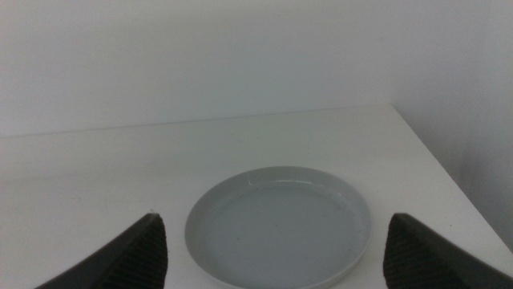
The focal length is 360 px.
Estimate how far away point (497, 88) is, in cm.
56.1
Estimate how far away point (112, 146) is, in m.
0.575
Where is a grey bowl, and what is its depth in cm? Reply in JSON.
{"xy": [279, 226], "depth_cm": 37.6}
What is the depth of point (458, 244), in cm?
33.8
